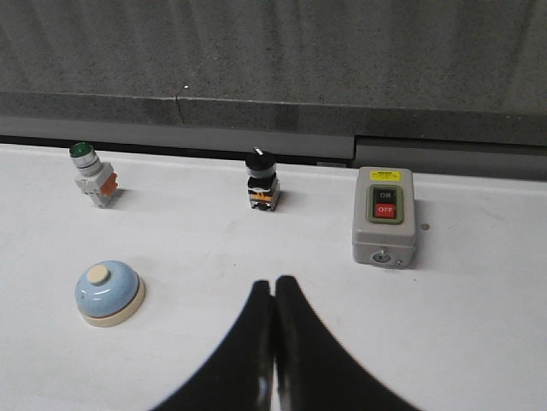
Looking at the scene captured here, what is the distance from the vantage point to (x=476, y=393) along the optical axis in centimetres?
33.3

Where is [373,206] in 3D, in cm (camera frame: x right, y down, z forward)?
(10.2, 1.1, 41.8)

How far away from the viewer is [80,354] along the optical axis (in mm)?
386

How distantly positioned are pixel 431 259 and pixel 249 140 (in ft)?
0.90

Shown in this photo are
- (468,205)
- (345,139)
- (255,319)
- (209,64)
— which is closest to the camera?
(255,319)

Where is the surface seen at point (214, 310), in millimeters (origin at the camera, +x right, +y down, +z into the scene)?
(-55, 111, 408)

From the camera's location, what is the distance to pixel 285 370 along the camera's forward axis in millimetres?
80

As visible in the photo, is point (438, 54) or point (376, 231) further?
point (438, 54)

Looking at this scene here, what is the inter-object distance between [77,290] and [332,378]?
38.9 centimetres

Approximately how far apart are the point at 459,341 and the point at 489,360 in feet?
0.09

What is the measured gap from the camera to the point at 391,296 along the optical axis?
403mm

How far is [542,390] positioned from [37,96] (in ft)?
2.13

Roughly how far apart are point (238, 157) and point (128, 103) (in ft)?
0.52

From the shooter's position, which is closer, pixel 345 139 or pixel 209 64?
pixel 345 139

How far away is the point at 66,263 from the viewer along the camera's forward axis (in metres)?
0.47

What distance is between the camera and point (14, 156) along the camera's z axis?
625mm

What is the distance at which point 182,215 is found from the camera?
509mm

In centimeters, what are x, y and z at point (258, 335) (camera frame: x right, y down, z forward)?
(-0.2, 2.7, 8.3)

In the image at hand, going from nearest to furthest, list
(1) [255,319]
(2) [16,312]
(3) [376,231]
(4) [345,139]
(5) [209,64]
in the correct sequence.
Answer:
(1) [255,319] → (3) [376,231] → (2) [16,312] → (4) [345,139] → (5) [209,64]

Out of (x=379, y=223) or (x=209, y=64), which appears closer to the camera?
(x=379, y=223)

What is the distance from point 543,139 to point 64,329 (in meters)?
0.53

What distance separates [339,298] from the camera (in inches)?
16.00

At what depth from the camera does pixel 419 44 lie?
0.58m
